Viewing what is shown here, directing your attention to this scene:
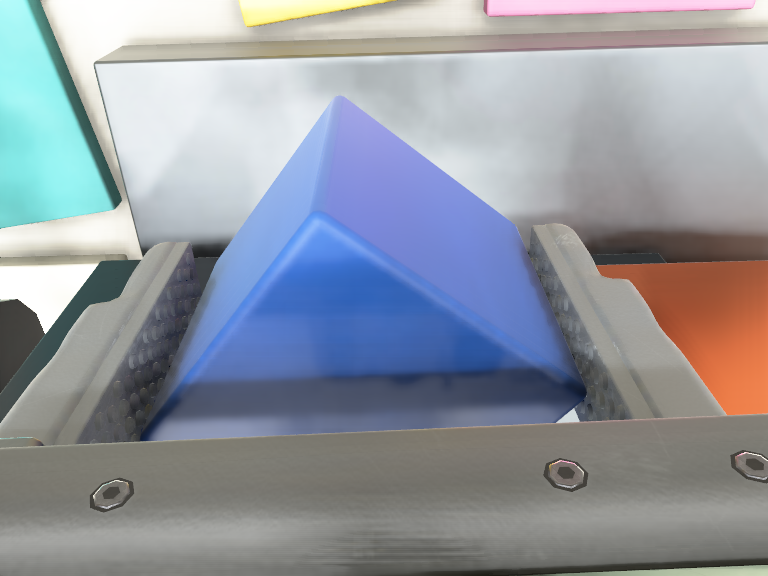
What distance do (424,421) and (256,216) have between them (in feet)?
0.22

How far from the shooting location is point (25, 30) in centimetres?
30.7

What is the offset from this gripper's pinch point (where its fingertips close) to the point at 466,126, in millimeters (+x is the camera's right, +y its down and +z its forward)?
(46, -73, 145)

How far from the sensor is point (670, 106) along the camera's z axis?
12.00 inches

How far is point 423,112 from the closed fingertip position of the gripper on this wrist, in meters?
0.16

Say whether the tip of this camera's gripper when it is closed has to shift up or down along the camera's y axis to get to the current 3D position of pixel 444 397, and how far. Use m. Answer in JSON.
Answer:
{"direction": "down", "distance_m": 0.025}

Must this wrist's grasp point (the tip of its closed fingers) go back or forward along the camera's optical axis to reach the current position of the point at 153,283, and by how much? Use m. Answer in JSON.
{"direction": "back", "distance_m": 0.023}

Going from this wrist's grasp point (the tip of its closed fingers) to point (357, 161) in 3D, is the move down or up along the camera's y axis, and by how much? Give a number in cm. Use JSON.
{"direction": "up", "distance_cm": 1.9}

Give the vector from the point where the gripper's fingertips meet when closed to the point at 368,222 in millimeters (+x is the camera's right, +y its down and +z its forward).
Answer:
(3, -5, -60)

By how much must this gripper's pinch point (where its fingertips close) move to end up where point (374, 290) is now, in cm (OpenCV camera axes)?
(0.4, 0.6, -6.3)

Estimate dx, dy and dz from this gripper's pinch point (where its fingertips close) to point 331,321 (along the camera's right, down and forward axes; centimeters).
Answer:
(-0.3, 1.1, -6.0)

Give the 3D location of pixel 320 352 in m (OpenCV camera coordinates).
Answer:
(-0.011, 0.011, 0.107)

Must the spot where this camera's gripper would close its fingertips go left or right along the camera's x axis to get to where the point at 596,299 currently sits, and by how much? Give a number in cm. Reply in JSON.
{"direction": "right", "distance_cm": 4.7}

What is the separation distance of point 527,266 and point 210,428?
0.258ft

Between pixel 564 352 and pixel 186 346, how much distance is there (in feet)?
0.25

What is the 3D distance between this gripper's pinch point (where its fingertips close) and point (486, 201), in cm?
18.0

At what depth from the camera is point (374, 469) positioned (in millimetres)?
72

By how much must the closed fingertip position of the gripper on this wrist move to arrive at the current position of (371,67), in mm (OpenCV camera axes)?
(0, -97, 130)

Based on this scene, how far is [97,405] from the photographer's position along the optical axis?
105 mm

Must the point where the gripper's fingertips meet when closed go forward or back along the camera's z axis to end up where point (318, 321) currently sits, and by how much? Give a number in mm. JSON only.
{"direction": "back", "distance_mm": 60}
